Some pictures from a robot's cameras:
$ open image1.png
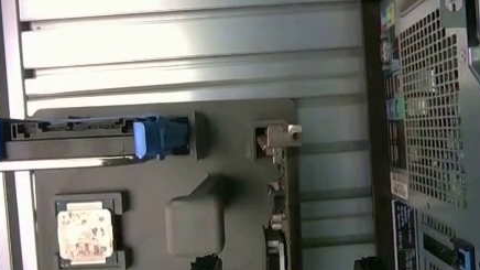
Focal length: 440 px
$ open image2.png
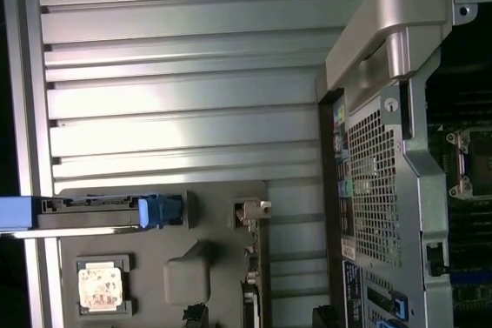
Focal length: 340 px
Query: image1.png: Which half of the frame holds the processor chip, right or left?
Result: left
